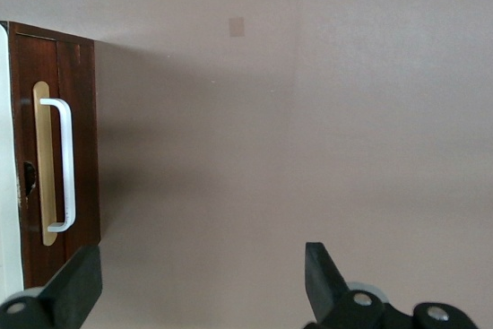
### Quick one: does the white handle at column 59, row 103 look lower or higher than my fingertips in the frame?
higher

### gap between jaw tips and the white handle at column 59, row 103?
about 323 mm

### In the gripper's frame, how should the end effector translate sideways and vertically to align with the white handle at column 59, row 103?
187 mm left, 31 mm up

